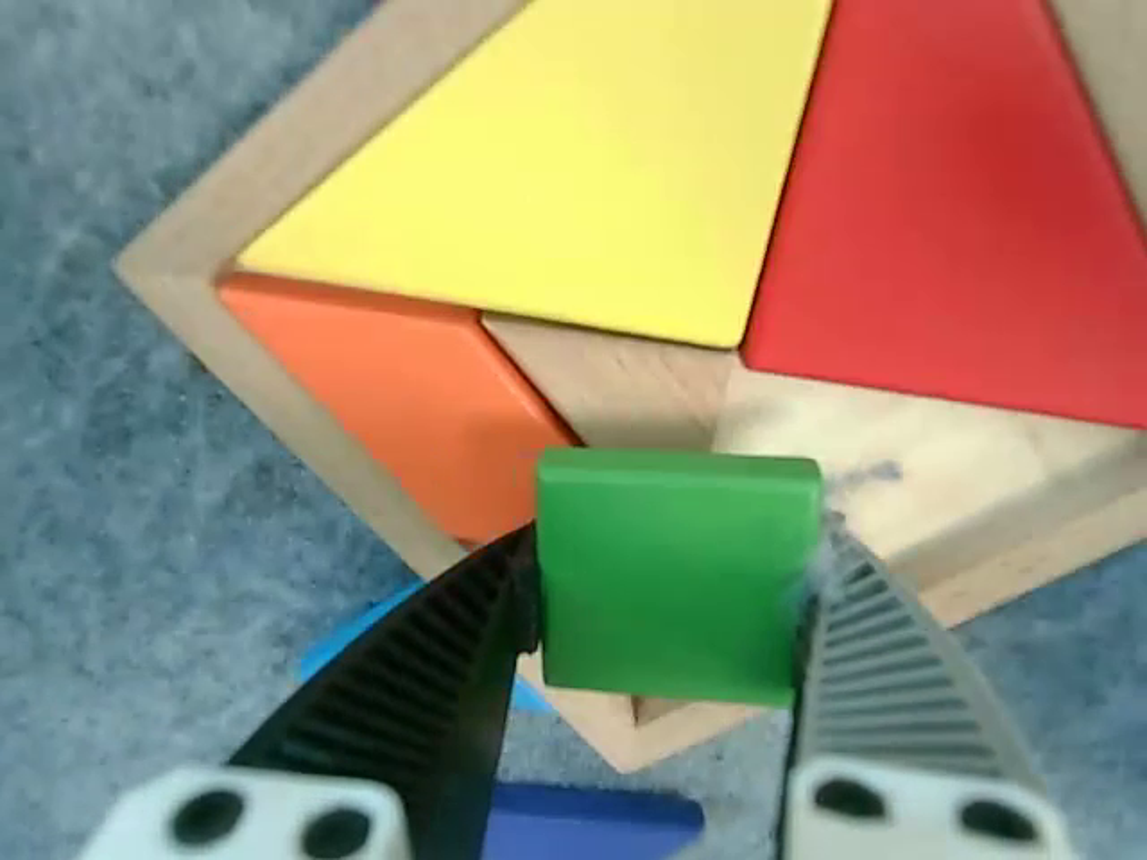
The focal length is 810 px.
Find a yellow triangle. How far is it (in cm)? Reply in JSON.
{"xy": [586, 178], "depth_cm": 10.1}
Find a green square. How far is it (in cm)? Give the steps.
Location: (671, 554)
Opposite edges: (541, 568), (801, 582)
Size in the image = √((801 - 541)² + (582 - 568)²) = 260 px
True size ≈ 3.5 cm
Depth = focal length × true size / size in the image = 810 × 3.5 / 260 = 10.9 cm
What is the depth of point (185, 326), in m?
0.116
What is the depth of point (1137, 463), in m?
0.121
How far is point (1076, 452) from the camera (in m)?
0.123
